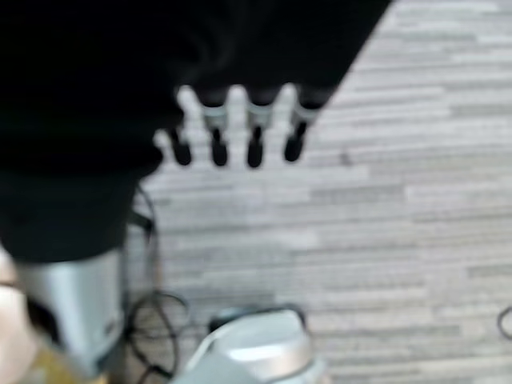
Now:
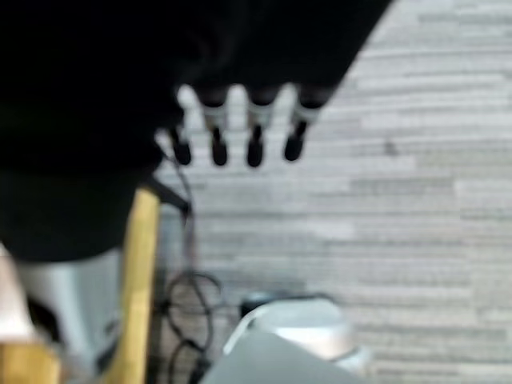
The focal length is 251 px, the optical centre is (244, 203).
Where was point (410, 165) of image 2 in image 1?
[364, 174]
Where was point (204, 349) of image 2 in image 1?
[171, 374]
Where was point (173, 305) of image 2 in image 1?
[136, 330]
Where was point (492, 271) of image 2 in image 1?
[443, 270]
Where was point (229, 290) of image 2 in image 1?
[196, 309]
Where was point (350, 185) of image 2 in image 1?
[310, 195]
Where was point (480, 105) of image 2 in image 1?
[424, 116]
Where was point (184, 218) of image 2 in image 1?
[147, 237]
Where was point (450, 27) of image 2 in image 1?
[394, 44]
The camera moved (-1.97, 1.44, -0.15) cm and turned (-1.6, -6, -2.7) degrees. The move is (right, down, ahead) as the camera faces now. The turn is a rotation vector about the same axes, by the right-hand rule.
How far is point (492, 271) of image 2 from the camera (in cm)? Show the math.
In image 1: (443, 270)
Lens distortion: small
With the camera's turn undone = (443, 270) rotated by (1.6, 6, 2.7) degrees = (484, 279)
Disparity in x = 484 - 492 = -8 px, too small to triangulate
Estimated depth ≈ 48.9 cm
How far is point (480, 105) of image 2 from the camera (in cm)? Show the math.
In image 1: (424, 116)
Lens distortion: small
With the camera's turn undone = (424, 116) rotated by (1.6, 6, 2.7) degrees = (474, 110)
Disparity in x = 474 - 480 = -6 px, too small to triangulate
Estimated depth ≈ 56.7 cm
